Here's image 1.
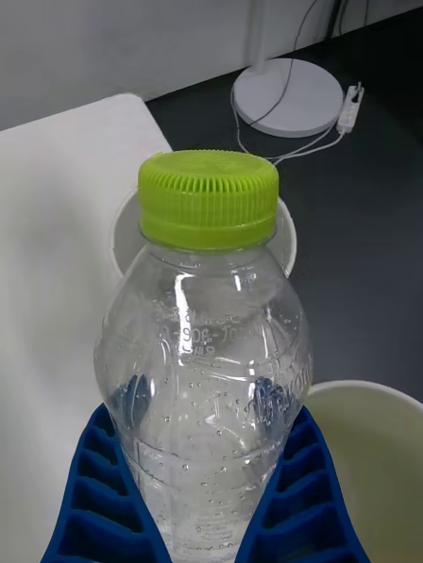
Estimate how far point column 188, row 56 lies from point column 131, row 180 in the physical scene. 4.6 ft
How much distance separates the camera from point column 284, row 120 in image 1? 6.0 ft
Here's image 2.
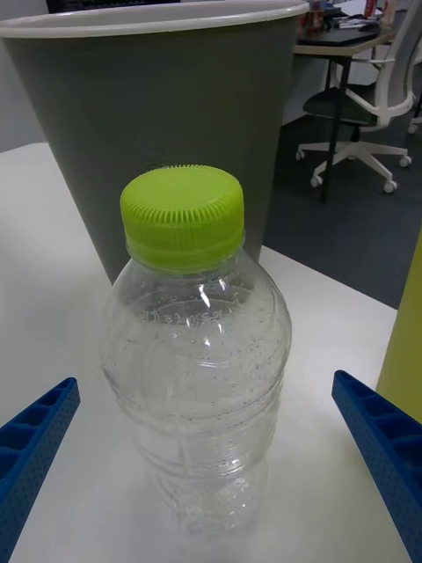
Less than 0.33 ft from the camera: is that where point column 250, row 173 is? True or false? false
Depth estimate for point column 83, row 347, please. 1.0 ft
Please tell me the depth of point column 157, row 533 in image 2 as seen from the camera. 0.7 ft
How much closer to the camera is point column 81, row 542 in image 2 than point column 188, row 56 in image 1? 5.3 ft
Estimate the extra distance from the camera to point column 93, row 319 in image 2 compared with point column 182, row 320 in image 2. 0.8 ft
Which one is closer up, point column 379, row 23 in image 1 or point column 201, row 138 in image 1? point column 201, row 138 in image 1
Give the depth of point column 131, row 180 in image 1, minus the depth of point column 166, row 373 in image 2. 2.1 ft
